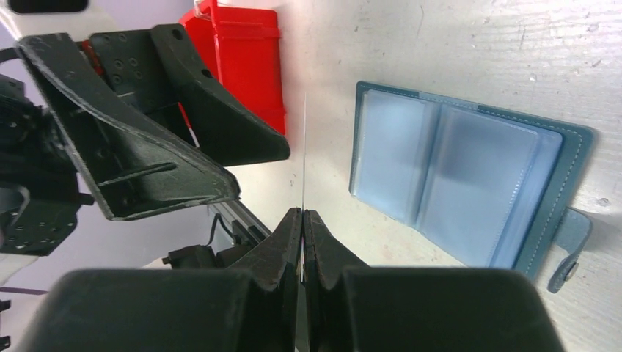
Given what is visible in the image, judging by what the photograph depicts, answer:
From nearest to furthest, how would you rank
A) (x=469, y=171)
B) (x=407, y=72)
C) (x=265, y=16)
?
1. (x=469, y=171)
2. (x=407, y=72)
3. (x=265, y=16)

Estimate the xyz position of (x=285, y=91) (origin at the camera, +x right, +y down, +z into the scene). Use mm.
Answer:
(-28, -102, 384)

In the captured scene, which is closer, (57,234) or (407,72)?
(407,72)

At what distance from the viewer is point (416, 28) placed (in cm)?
21.7

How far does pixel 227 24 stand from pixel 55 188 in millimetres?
215

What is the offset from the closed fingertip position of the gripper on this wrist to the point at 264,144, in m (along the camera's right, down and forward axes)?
(-0.024, -0.038, 0.049)

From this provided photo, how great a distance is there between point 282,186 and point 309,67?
0.171 metres

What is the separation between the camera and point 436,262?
0.243m

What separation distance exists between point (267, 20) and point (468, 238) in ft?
0.992

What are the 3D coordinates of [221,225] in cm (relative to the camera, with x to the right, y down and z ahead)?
(-20.2, 11.6, 73.6)

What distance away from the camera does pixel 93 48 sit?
7.12 inches

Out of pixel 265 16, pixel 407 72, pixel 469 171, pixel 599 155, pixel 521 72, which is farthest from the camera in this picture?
pixel 265 16

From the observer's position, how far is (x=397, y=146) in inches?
9.62

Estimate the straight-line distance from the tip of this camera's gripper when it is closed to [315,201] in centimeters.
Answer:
22.8

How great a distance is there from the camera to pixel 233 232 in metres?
0.645

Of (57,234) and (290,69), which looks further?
(290,69)

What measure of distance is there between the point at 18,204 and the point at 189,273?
28.9cm

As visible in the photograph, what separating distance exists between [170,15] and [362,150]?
563 mm

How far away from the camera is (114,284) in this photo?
0.106 ft

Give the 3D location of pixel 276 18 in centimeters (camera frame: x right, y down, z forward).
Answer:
(-3.7, -18.0, 36.4)

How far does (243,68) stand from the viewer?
34.9 centimetres

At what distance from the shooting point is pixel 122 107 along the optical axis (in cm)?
15.8

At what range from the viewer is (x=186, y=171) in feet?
0.518

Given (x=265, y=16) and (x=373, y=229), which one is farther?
(x=265, y=16)

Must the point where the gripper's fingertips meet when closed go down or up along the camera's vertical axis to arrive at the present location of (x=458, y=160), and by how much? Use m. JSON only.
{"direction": "up", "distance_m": 0.028}

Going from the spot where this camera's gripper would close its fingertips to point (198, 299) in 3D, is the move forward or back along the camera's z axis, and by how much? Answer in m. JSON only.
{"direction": "back", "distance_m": 0.118}

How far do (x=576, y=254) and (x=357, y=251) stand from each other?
0.189 metres
